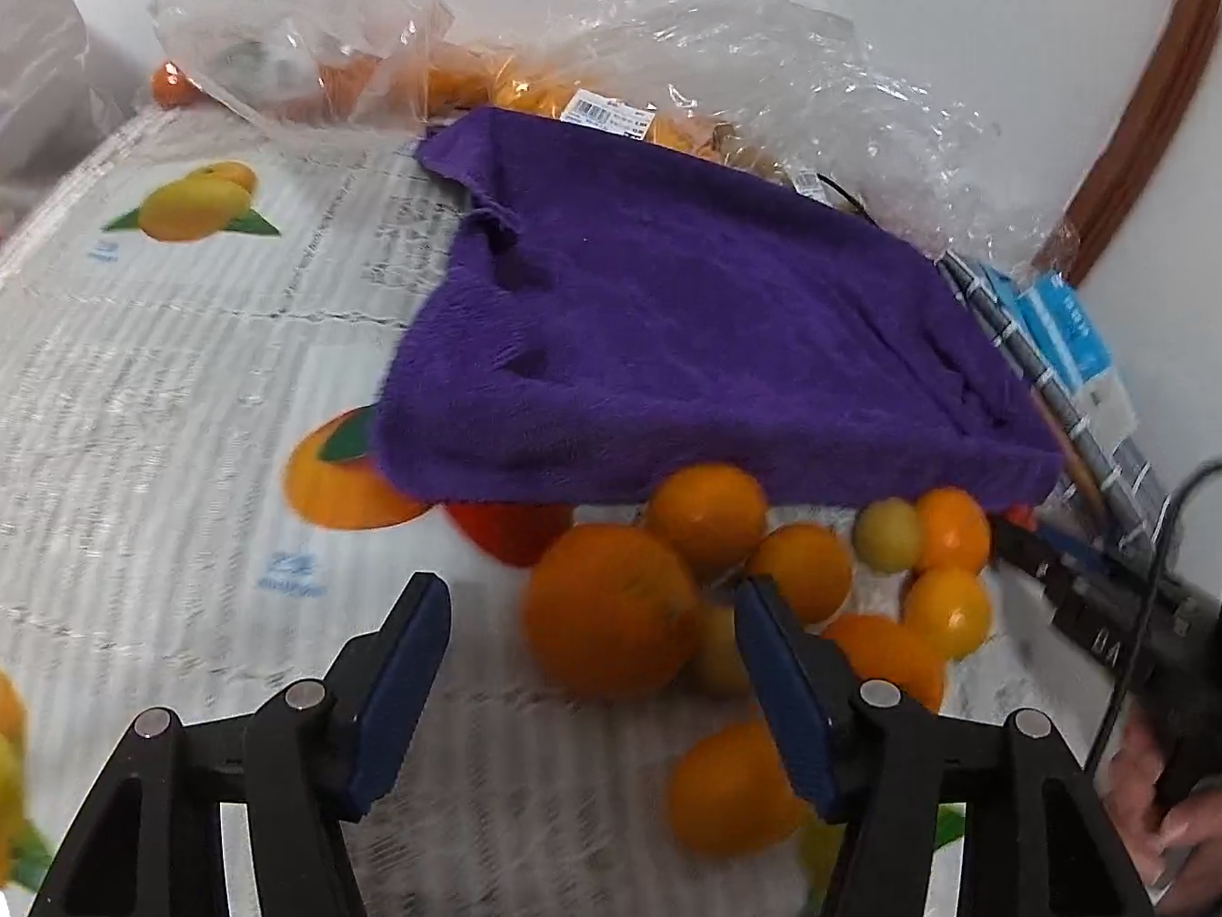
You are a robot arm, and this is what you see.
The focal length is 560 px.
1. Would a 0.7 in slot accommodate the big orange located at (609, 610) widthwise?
no
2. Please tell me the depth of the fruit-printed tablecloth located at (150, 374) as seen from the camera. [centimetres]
14
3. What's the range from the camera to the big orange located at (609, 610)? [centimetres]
11
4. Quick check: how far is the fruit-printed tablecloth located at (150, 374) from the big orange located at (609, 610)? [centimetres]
16
